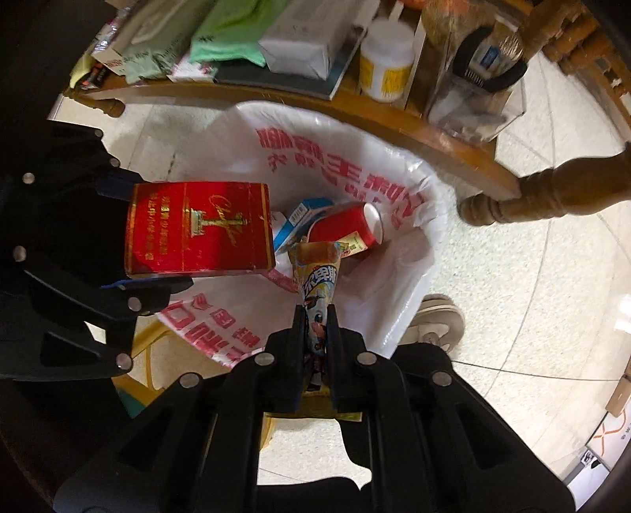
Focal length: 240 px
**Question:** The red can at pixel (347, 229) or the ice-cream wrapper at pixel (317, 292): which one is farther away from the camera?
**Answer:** the red can

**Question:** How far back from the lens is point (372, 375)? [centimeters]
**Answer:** 7.0cm

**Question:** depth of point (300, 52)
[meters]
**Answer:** 0.165m

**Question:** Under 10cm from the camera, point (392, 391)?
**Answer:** yes

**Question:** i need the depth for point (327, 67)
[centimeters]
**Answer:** 18.2cm

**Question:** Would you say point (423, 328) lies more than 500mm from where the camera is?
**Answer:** no

